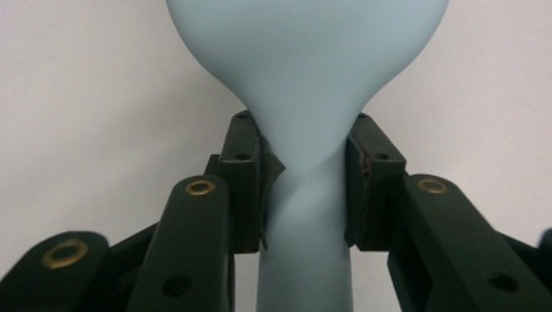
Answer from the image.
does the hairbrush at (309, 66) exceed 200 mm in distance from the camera No
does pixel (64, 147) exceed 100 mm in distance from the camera Yes
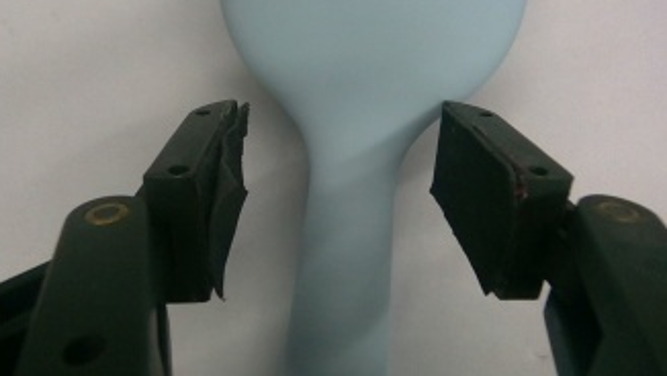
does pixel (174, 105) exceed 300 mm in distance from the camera No
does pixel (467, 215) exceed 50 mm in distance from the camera Yes
